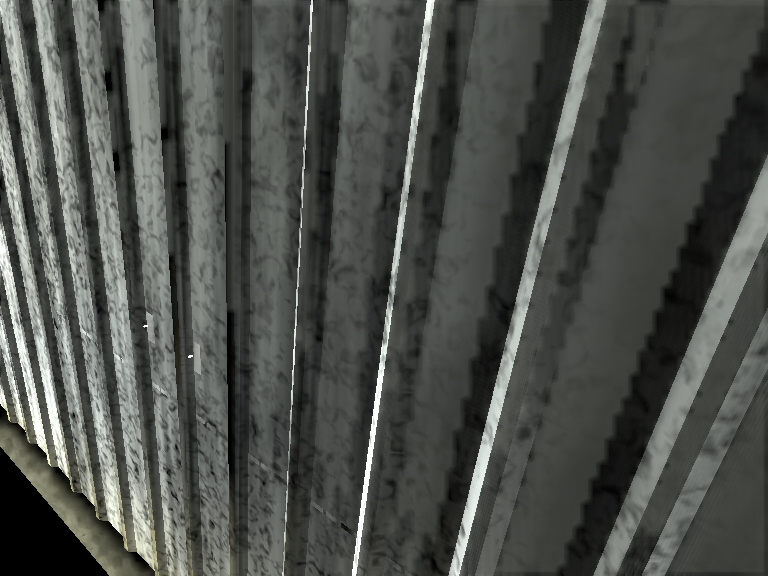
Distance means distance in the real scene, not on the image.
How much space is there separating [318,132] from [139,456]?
1197 mm

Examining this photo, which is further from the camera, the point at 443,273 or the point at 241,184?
the point at 241,184

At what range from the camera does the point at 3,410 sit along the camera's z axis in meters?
2.22

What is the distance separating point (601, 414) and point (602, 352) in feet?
0.26

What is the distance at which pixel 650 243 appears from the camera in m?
0.51

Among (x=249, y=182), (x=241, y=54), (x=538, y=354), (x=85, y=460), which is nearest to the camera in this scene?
(x=538, y=354)

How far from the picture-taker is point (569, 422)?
61.9 centimetres

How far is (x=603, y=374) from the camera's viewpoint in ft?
1.90

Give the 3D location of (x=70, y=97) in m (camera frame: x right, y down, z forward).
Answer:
(-0.690, -0.419, 1.110)

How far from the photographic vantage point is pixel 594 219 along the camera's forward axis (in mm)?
536

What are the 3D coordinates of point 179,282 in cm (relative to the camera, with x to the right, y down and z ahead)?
(-42.5, -1.1, 104.8)

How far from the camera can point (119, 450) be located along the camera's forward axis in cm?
151.3

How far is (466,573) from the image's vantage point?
0.77 meters

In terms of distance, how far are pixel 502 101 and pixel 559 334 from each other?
0.901 feet

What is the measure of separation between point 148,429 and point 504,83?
1.25 metres

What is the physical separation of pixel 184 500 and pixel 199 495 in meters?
0.06

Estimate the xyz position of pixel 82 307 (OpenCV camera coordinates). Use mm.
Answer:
(-848, 55, 1420)

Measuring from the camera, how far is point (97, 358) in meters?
1.45

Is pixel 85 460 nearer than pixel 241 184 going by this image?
No

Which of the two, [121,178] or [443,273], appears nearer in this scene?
[443,273]

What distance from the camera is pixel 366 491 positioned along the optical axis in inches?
34.08

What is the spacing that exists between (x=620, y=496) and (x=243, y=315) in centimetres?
68.1

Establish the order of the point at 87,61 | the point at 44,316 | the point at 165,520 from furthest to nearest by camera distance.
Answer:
the point at 44,316 > the point at 165,520 > the point at 87,61
